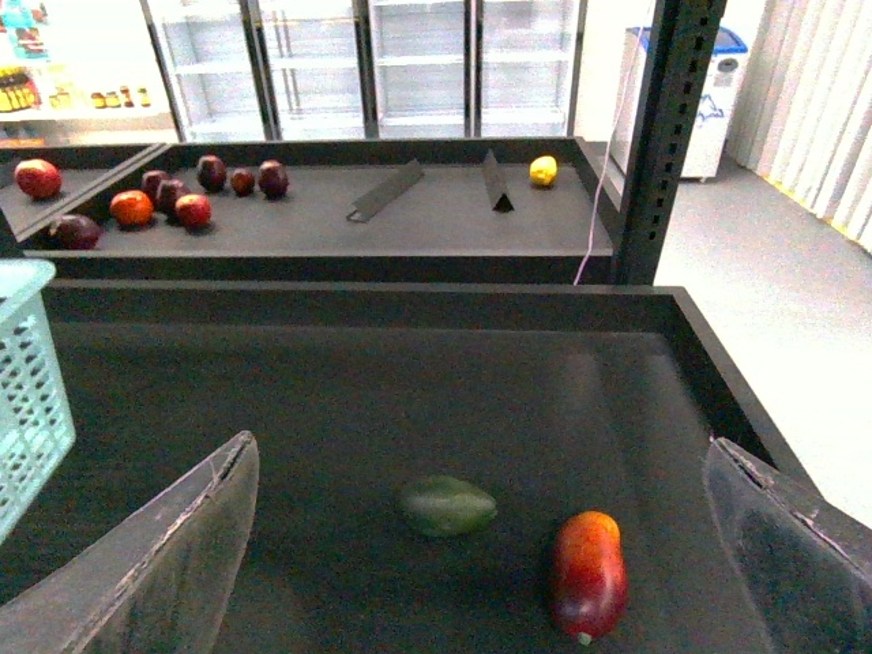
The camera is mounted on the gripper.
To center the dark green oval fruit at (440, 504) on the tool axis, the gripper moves 0.2 inches left and 13.3 inches down.
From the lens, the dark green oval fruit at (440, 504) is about 20.7 inches away.
